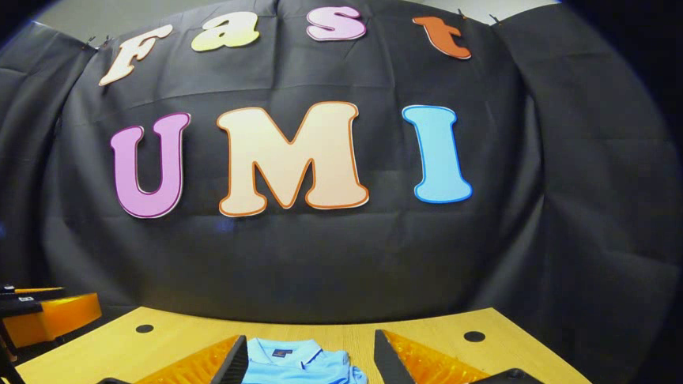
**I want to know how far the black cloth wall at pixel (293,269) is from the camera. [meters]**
0.560

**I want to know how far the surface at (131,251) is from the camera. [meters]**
0.481

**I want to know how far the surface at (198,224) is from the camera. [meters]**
0.537

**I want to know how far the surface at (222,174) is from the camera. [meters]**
0.556

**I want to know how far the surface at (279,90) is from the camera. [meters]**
0.613

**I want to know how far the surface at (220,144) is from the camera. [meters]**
0.564

